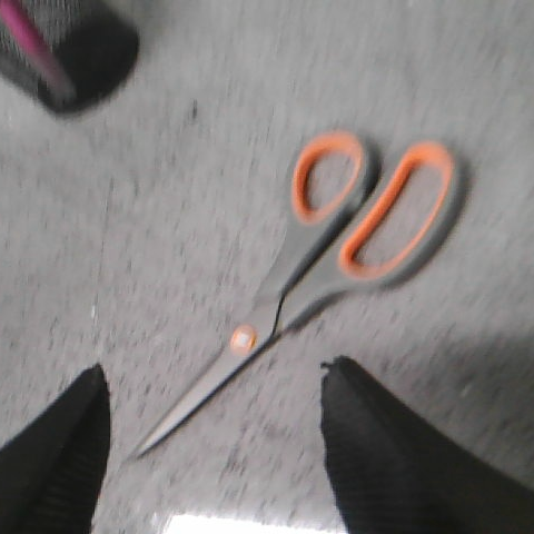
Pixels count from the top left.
Prompt: Estimate the straight-line distance from the gripper tips to the scissors. Report lengths in cm. Just the number.
Response: 12

